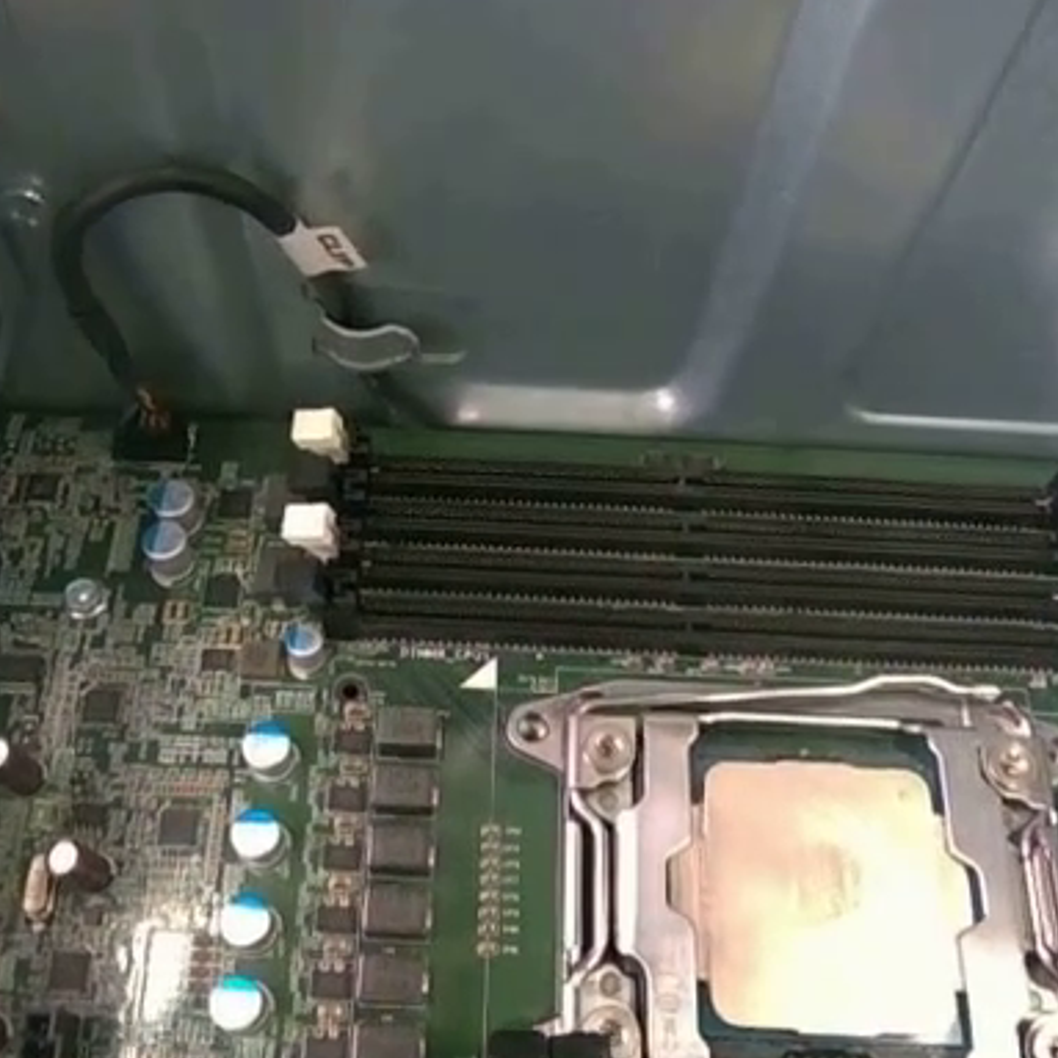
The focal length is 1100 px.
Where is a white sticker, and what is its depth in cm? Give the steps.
Location: (319, 249)
Opposite edges: (283, 249), (357, 249)
Apparent size = 357 - 283 = 74 px
Real size ≈ 1.2 cm
Depth = focal length * real size / apparent size = 1100 * 1.2 / 74 = 17.8 cm
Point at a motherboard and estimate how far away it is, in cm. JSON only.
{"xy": [263, 896], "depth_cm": 17.8}
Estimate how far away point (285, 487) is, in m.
0.209
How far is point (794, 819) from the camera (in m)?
0.178
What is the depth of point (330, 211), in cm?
17.4
